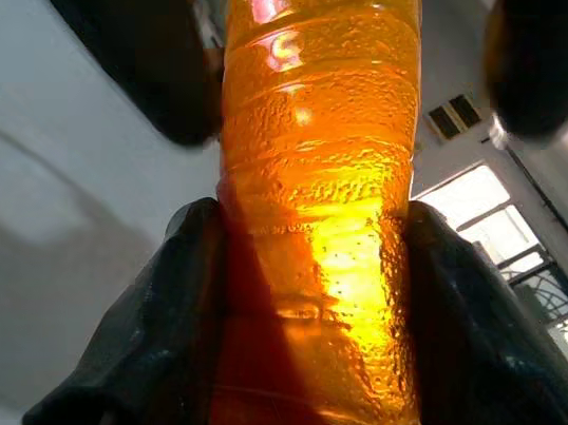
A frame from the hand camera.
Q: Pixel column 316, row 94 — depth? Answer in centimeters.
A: roughly 8.1 centimeters
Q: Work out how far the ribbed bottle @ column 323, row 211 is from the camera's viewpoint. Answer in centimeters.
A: roughly 7.7 centimeters
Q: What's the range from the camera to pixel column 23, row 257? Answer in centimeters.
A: roughly 16.9 centimeters
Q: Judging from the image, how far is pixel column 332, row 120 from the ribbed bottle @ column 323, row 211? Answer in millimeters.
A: roughly 18 millimeters
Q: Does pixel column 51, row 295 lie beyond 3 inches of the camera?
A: yes
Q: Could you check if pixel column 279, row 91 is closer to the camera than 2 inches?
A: no
